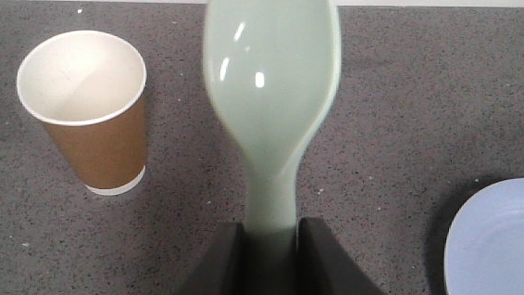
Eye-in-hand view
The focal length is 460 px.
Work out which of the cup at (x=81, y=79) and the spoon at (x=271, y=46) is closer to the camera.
spoon

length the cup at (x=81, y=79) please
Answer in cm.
12.8

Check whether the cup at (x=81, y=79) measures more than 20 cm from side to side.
no

